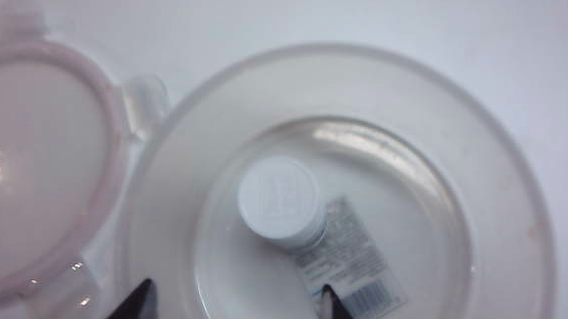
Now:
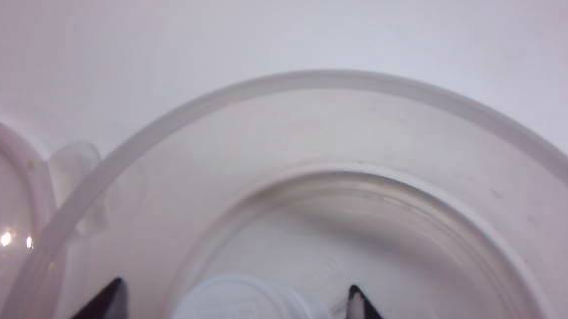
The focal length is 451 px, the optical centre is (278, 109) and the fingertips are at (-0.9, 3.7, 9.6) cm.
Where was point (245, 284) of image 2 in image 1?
[291, 162]
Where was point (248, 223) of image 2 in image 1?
[269, 146]
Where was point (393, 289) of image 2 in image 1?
[368, 196]
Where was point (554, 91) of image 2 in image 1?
[498, 73]
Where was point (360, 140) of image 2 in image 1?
[355, 96]
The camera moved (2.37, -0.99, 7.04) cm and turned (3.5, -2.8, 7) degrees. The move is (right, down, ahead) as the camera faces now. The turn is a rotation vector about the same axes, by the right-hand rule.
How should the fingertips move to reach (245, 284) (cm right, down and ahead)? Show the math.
Match in image 1: (291, 162)
Lens distortion: small
Corrected for the turn = (291, 162) rotated by (-3.5, 2.8, -7) degrees = (321, 187)
Shift in y = 187 - 284 = -97 px
Pixels from centre = 187 - 109 = 78 px
Depth = (focal length * move down - pixels from centre * move ahead) / shift = (451 * (-0.99) - 78 * 7.04) / (-97) = (-446.49 - 549.12) / (-97) = -995.61 / (-97) = 10.3 cm
Right of the camera = (x - centre x) * depth / focal length = (245 - 278) * 10.3 / 451 = -0.8 cm
Down from the camera = (y - centre y) * depth / focal length = (284 - 109) * 10.3 / 451 = 4.0 cm
Offset = (right, down, depth) - fingertips = (-0.8, 4.0, 10.3) - (-0.9, 3.7, 9.6) = (0.1, 0.3, 0.7) cm
Is that point where the fingertips would close? yes
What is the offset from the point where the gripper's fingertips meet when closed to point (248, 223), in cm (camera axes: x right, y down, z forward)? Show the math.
Match in image 1: (269, 146)
Lens distortion: small
Corrected for the turn = (269, 146) rotated by (-3.5, 2.8, -7) degrees = (297, 173)
Shift in y = 173 - 223 = -50 px
Pixels from centre = 173 - 109 = 64 px
Depth = (focal length * move down - pixels from centre * move ahead) / shift = (451 * (-0.99) - 64 * 7.04) / (-50) = (-446.49 - 450.56) / (-50) = -897.05 / (-50) = 17.9 cm
Right of the camera = (x - centre x) * depth / focal length = (248 - 278) * 17.9 / 451 = -1.2 cm
Down from the camera = (y - centre y) * depth / focal length = (223 - 109) * 17.9 / 451 = 4.5 cm
Offset = (right, down, depth) - fingertips = (-1.2, 4.5, 17.9) - (-0.9, 3.7, 9.6) = (-0.3, 0.8, 8.3) cm
Is that point where the fingertips would close? no
